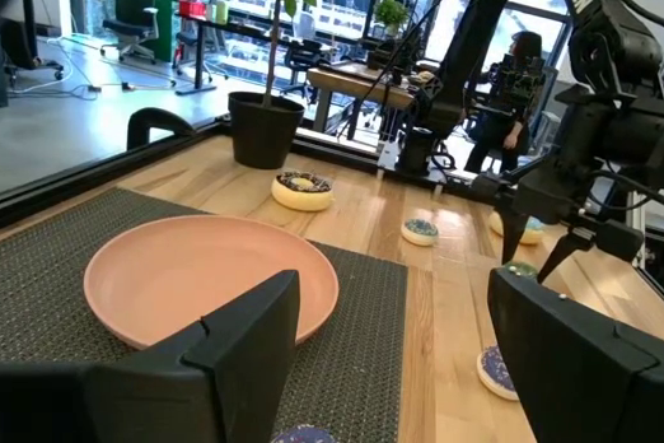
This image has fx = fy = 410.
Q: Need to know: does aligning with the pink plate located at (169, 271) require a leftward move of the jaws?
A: yes
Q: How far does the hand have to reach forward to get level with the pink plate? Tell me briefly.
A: Approx. 22.0 centimetres.
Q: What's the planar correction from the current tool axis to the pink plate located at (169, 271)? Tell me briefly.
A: It's 17.5 centimetres to the left and 10.8 centimetres down.
